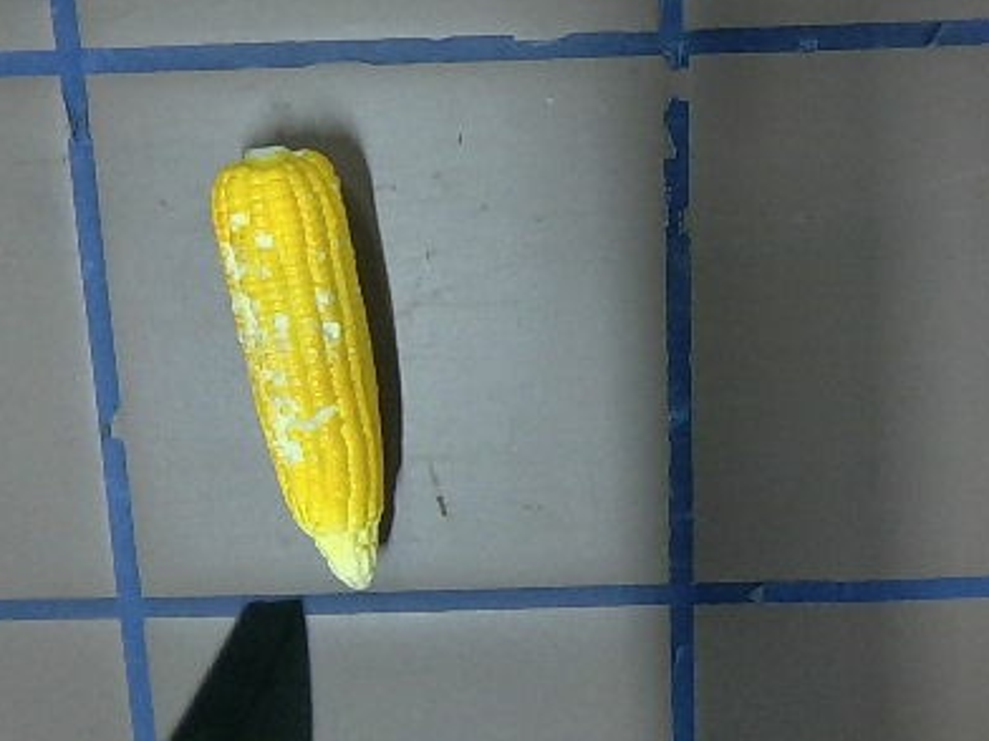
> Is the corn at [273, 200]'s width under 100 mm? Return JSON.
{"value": true}
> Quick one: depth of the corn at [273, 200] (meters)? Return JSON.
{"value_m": 0.43}
